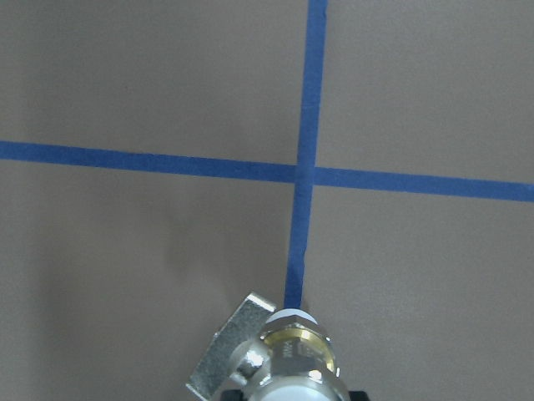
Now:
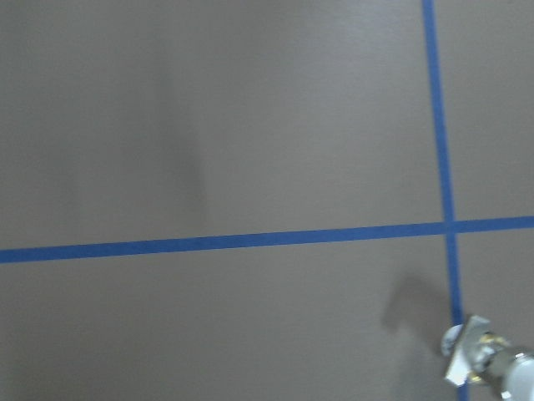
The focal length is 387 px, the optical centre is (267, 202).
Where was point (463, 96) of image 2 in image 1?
out of view
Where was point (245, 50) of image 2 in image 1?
out of view
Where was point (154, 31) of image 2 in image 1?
out of view
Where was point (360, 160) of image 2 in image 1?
[176, 53]
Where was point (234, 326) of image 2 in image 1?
out of view
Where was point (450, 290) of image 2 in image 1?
[291, 264]
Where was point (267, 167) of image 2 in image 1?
[35, 46]
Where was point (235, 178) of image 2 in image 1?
out of view
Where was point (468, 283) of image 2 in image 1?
[320, 259]
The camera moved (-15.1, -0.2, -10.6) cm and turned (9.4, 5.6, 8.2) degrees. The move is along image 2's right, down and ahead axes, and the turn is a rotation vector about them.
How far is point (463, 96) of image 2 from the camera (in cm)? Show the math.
In image 1: out of view, so can't triangulate
Depth: about 32.1 cm
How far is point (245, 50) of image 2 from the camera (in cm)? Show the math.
In image 1: out of view, so can't triangulate
Depth: about 30.4 cm
